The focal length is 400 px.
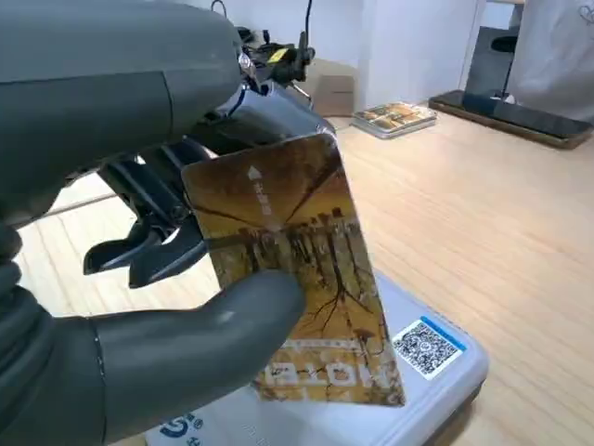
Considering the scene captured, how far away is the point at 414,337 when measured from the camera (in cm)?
17.8

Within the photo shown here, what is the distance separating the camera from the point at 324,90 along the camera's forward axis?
47.1 centimetres

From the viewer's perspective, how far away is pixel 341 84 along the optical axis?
460 millimetres

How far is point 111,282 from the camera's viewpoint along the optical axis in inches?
9.29

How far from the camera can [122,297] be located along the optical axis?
8.95 inches

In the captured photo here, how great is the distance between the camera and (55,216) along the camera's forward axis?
291 mm
